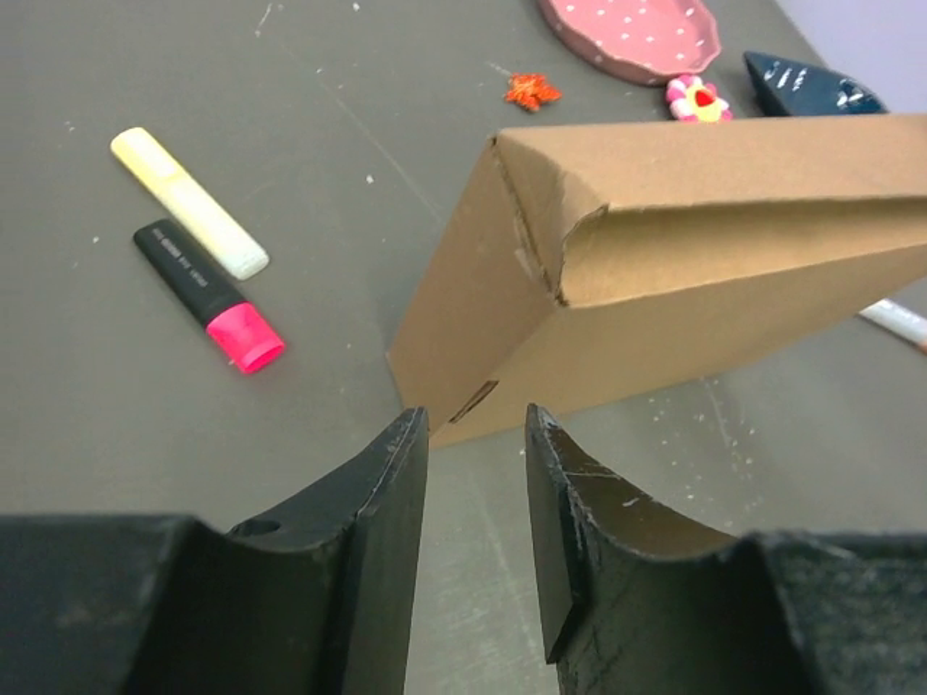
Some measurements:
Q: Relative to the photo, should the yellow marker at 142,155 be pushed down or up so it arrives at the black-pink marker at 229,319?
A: down
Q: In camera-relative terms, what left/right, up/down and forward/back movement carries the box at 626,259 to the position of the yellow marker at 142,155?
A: left 0.244 metres, then up 0.083 metres, then forward 0.136 metres
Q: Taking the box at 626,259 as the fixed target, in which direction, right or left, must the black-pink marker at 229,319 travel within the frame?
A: right
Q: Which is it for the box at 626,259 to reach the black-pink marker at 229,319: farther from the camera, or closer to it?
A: farther
